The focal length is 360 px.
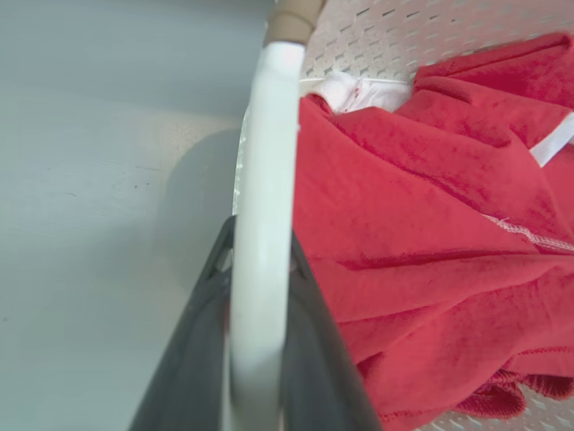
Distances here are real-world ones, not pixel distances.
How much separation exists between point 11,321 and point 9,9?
168 mm

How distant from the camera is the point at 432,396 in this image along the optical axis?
15.4cm

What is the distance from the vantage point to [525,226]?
0.18 metres

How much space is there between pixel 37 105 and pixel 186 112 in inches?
3.12

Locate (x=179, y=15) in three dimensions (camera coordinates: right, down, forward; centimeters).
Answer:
(-6.1, -11.4, 19.6)

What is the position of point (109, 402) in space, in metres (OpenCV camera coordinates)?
(-0.109, 0.116, 0.209)

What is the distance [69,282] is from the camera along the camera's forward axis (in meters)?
0.19

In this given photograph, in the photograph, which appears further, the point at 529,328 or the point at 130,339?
the point at 130,339

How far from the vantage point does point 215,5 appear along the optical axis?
20.4 centimetres

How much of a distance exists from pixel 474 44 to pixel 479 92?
0.98 inches

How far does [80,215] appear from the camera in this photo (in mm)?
191

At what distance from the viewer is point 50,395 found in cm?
19.6

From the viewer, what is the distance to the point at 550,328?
152 millimetres

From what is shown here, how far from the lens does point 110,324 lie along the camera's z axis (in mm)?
204

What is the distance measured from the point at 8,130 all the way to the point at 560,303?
0.27 m

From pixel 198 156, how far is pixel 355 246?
11.2 centimetres

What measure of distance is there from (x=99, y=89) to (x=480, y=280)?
0.681 feet

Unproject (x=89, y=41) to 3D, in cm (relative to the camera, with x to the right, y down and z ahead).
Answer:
(-10.7, -9.5, 18.2)

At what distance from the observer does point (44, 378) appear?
7.62 inches
